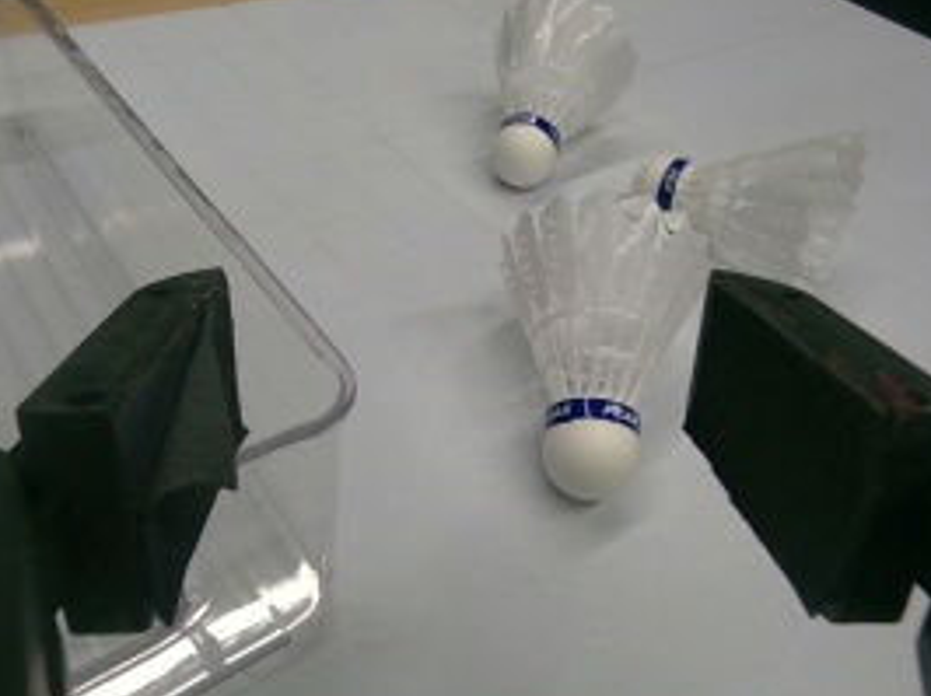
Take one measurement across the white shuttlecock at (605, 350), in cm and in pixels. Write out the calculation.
True span ~ 12.1 cm
Edge pixels: (605, 194), (605, 494)
Span in pixels = 494 - 194 = 300 px
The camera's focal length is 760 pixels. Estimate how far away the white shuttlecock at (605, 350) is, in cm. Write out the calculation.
Distance = focal length * true span / span in pixels = 760 * 12.1 / 300 = 30.7 cm
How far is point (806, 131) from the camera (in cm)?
54.2
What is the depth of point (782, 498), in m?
0.093
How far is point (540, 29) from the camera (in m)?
0.450
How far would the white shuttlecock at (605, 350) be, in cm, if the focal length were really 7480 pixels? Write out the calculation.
Distance = focal length * true span / span in pixels = 7480 * 12.1 / 300 = 301.7 cm
